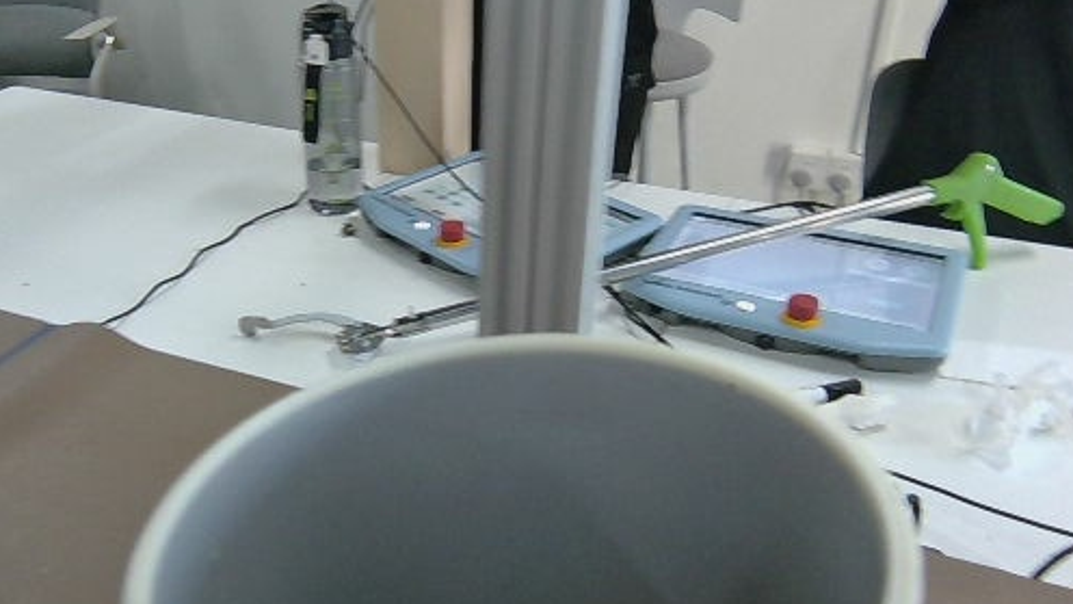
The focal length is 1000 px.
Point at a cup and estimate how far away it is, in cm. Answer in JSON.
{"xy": [511, 574], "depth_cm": 14.6}
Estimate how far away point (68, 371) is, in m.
0.721
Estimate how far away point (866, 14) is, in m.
2.233
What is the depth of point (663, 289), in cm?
96.6
